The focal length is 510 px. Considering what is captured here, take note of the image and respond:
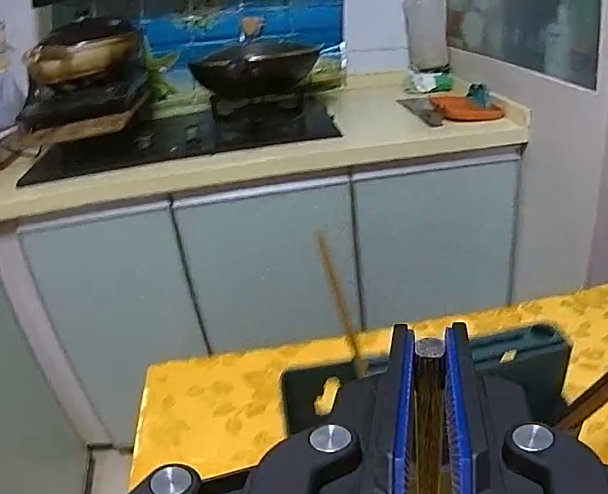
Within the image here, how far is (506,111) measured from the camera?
3.435 ft

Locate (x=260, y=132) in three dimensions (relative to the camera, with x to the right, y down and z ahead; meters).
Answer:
(-0.101, -0.250, 1.110)

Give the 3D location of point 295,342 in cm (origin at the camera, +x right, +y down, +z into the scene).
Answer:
(-2.4, 22.1, 117.4)

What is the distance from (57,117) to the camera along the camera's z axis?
3.293 feet

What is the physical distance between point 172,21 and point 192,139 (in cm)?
47.3

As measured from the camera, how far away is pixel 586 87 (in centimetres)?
76.7

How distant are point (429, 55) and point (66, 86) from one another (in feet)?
3.210

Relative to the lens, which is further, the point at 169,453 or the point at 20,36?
the point at 20,36

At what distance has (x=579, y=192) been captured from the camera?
84.0 centimetres

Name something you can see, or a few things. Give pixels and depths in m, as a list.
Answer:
- kitchen counter [260, 166]: 0.971 m
- yellow tablecloth [227, 404]: 0.555 m
- dark green utensil holder [531, 355]: 0.329 m

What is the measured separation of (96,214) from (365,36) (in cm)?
92.5

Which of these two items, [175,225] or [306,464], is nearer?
[306,464]

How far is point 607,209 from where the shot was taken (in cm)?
79.7

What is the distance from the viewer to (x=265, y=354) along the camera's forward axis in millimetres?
622

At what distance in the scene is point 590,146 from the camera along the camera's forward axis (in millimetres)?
781

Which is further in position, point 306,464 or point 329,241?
point 329,241

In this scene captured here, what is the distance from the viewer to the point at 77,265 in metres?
1.017

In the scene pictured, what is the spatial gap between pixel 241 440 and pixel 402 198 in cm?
67.2
